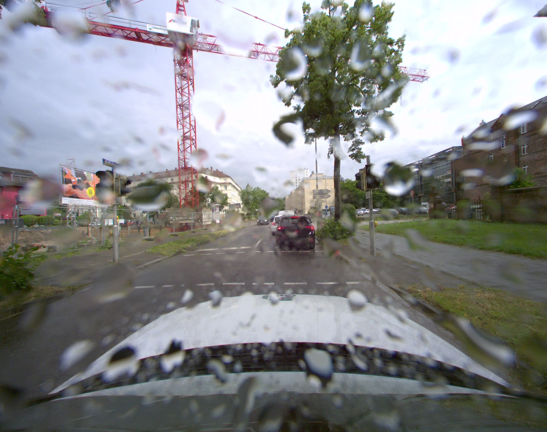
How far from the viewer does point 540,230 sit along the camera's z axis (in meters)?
8.42

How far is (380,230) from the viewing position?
44.5 feet

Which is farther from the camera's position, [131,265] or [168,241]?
[168,241]

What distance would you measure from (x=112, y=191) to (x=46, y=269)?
3.13 metres

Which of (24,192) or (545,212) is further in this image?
(24,192)

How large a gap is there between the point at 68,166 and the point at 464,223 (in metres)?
23.7

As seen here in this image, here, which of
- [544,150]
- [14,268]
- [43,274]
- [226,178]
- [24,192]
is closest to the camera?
[14,268]

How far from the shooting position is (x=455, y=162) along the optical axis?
5421 cm

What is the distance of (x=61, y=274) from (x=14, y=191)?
201 ft

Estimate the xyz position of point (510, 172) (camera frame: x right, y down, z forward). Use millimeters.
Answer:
(46506, -8531, 40326)

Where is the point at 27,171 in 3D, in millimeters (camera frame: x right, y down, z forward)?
(-57260, -10269, 49480)

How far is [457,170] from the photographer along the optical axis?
177 ft

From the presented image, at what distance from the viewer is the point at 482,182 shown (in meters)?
46.7

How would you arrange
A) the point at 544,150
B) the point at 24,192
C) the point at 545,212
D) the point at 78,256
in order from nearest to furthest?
the point at 78,256 → the point at 545,212 → the point at 544,150 → the point at 24,192

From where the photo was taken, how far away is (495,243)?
680 centimetres

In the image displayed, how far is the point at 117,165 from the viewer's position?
7.15 m

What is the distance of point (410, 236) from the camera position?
1016 cm

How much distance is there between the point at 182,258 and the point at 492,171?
63.9 meters

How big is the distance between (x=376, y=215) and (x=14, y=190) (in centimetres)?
7243

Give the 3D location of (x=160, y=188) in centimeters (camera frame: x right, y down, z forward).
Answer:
(-2370, -562, 4397)

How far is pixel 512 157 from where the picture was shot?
39772 millimetres

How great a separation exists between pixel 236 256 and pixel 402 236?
8.44m

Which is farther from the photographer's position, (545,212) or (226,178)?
(226,178)
